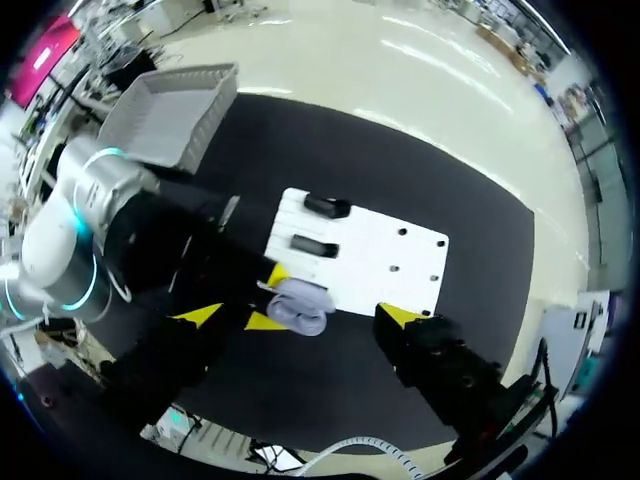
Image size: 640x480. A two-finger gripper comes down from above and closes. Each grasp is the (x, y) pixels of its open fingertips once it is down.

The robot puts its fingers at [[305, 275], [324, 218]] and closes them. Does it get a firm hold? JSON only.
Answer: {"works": false, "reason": "blocked"}

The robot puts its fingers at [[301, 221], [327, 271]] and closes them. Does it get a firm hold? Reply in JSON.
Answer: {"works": false, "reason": "blocked"}

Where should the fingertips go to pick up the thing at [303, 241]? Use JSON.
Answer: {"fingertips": [[286, 243], [341, 251]]}

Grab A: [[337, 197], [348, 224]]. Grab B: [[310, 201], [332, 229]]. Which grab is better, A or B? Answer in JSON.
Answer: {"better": "A", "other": "finger_hits_object"}

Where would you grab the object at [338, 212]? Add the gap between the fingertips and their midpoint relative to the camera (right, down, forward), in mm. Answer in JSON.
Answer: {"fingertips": [[322, 225], [328, 195]], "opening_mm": 48, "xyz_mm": [26, -35, 316]}

